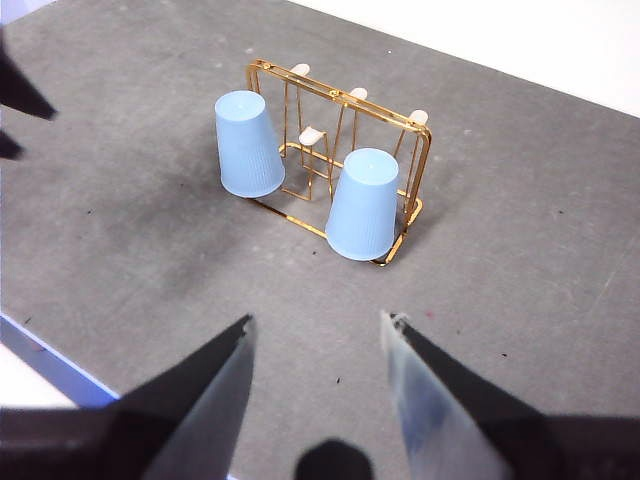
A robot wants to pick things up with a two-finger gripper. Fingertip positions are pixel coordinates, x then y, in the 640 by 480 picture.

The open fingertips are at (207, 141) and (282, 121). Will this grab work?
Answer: Yes

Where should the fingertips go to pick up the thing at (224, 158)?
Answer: [[208, 137], [282, 129]]

